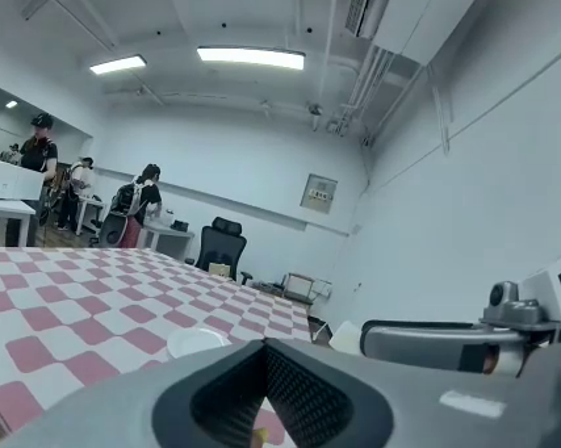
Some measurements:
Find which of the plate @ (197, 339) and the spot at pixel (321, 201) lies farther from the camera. the spot at pixel (321, 201)
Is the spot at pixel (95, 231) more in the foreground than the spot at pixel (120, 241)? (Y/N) N
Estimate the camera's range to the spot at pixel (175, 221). 2.67 metres
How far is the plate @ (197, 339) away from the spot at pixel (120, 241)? 2.20 metres
